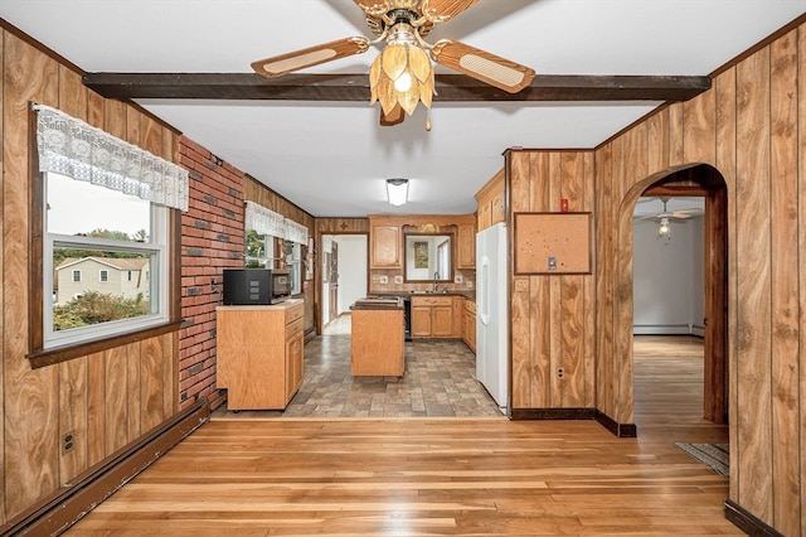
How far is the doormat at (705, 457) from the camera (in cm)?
277.7
